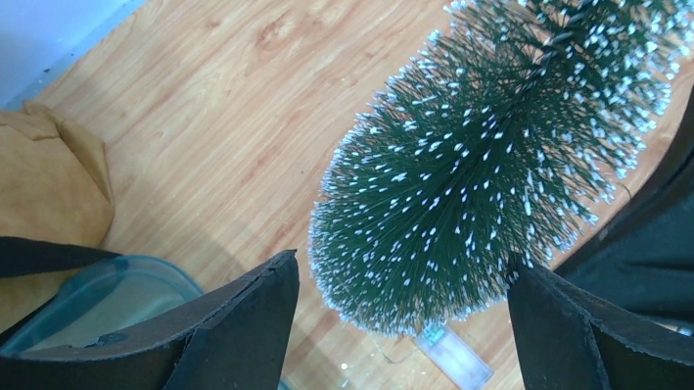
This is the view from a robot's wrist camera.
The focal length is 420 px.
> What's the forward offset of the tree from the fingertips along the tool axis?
around 0.7 in
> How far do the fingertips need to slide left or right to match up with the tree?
1.3 in to the right
